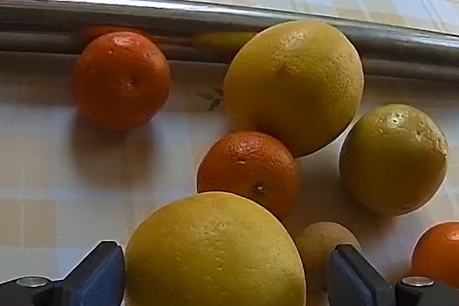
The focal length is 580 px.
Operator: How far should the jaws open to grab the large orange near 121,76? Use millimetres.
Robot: 38 mm
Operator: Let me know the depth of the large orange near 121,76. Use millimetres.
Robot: 216 mm
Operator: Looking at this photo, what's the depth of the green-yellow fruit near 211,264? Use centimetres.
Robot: 14.6 cm
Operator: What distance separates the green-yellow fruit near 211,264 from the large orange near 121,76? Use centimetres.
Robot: 9.5 cm
